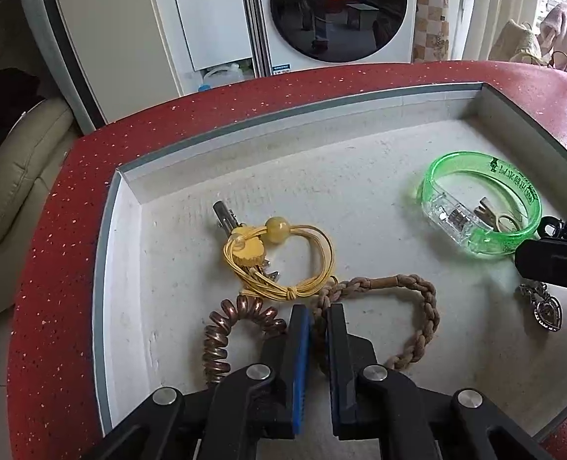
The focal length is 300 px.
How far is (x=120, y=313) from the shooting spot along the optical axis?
0.133 m

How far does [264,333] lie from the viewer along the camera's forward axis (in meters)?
0.130

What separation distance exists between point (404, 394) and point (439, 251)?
0.320ft

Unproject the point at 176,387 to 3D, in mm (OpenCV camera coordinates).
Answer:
(-52, 73, 123)

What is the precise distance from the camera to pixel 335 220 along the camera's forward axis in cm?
16.4

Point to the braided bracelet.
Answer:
(420, 308)

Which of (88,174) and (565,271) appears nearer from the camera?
(565,271)

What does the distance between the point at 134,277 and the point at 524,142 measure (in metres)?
0.283

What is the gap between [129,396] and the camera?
10.7 centimetres

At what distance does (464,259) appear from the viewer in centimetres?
13.6

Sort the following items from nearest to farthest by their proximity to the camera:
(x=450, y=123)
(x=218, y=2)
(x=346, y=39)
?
(x=450, y=123) → (x=218, y=2) → (x=346, y=39)

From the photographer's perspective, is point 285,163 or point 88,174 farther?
point 88,174

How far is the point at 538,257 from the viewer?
0.103 metres

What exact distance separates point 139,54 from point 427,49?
3.614 feet

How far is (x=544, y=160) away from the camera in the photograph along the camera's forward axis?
154 mm

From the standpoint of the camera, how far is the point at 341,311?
11.0 centimetres

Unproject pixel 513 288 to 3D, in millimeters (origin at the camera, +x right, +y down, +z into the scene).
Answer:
(117, 30, 121)

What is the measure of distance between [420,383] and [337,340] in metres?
0.051
